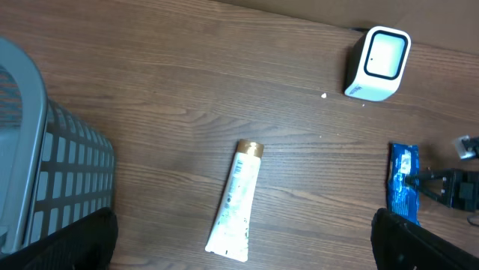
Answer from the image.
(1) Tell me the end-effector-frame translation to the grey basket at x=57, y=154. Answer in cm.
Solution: 18.3 cm to the left / 5.1 cm down / 13.7 cm forward
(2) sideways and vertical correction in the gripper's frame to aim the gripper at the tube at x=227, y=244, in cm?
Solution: 2.4 cm to the left / 29.2 cm down
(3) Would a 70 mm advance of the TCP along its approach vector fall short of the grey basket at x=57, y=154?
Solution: yes
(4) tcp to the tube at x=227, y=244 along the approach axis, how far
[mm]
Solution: 233 mm
